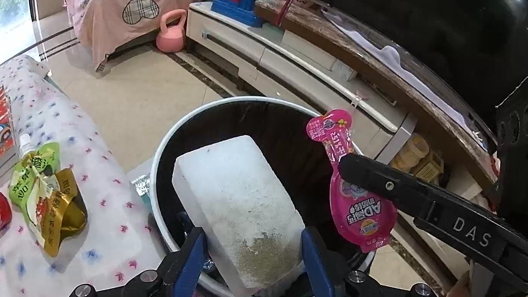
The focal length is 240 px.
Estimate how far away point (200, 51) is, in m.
1.179
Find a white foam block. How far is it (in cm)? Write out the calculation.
Location: (226, 186)
Edge pixels: (206, 146), (279, 279)
Span in the image = √((279 - 206)² + (279 - 146)²) = 152 px
Real span ≈ 7.7 cm
Distance = focal length · real span / span in the image = 240 · 7.7 / 152 = 12.2 cm
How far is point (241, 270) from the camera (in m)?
0.100
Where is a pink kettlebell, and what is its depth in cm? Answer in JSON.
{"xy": [171, 38], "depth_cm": 111.7}
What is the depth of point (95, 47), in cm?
87.5
